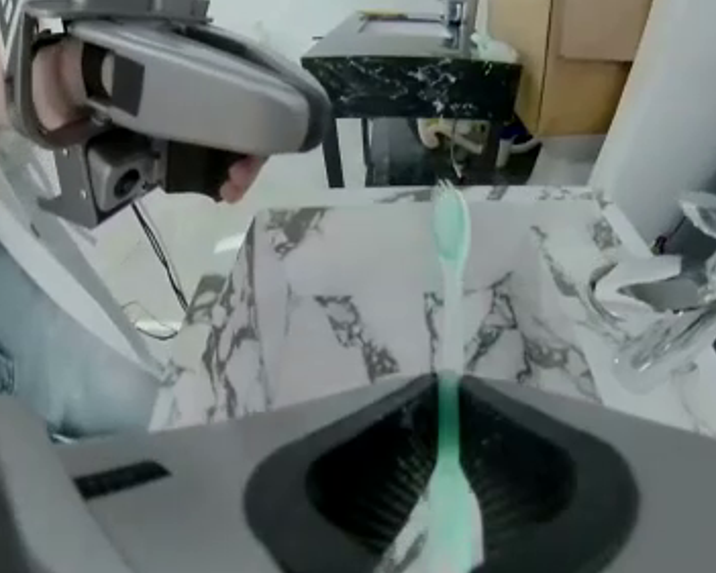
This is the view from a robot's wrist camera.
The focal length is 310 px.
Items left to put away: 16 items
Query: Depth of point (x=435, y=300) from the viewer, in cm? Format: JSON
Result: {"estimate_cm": 43.3}
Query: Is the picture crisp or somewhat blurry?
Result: Somewhat blurry
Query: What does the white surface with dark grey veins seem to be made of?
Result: Marble or marble-look stone
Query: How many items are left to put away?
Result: There are 16 items left to put away.
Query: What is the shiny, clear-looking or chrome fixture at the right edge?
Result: Apparently a faucet
